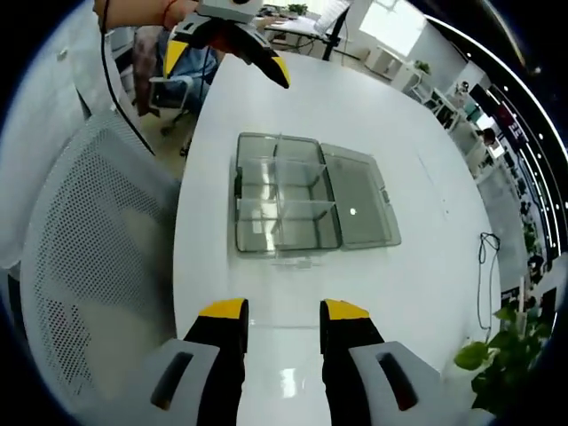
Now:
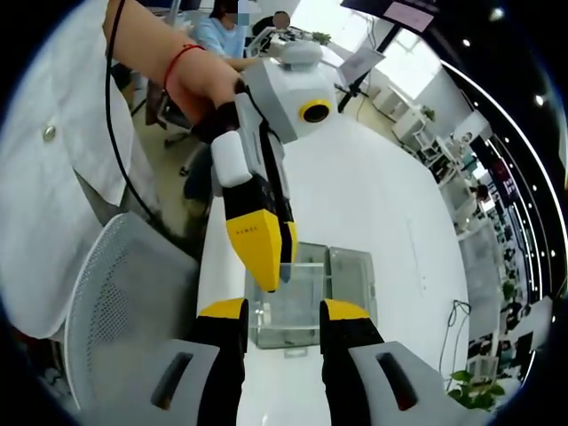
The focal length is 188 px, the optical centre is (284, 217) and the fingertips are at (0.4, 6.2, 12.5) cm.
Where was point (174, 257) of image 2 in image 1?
[151, 166]
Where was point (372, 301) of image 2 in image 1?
[387, 207]
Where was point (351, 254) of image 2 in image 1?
[350, 154]
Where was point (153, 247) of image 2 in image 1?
[129, 146]
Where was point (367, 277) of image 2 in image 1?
[376, 181]
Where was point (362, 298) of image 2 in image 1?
[373, 202]
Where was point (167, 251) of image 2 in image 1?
[144, 157]
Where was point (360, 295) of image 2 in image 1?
[371, 199]
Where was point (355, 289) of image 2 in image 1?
[362, 191]
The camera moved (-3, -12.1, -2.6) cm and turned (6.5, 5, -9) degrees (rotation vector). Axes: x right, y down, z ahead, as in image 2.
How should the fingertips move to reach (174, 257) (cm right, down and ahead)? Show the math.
In image 1: (151, 166)
Lens distortion: too large to triangulate
Estimated depth: about 20.1 cm
Right of the camera: about -13.7 cm
Down from the camera: about 5.0 cm
Offset = (right, down, depth) - fingertips = (-13.7, 5.0, 20.1) - (0.4, 6.2, 12.5) = (-14.1, -1.2, 7.6) cm
Between the fingers? no
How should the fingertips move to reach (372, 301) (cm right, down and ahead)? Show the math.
In image 1: (387, 207)
Lens distortion: too large to triangulate
Estimated depth: about 30.4 cm
Right of the camera: about 16.6 cm
Down from the camera: about 15.9 cm
Offset = (right, down, depth) - fingertips = (16.6, 15.9, 30.4) - (0.4, 6.2, 12.5) = (16.2, 9.7, 17.9) cm
Between the fingers? no
